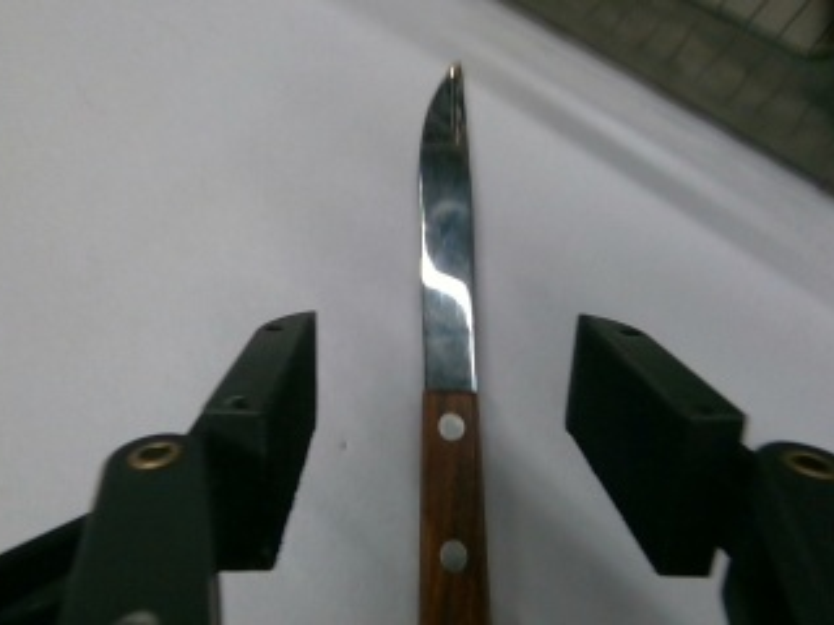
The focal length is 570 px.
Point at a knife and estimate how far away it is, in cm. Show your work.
Location: (449, 391)
Edges: (423, 345), (475, 345)
Span in pixels = 475 - 423 = 52 px
Real span ≈ 1.3 cm
Distance from the camera = focal length · real span / span in pixels = 570 · 1.3 / 52 = 14.2 cm
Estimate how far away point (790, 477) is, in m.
0.06
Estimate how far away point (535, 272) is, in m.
0.15
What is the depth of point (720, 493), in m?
0.07
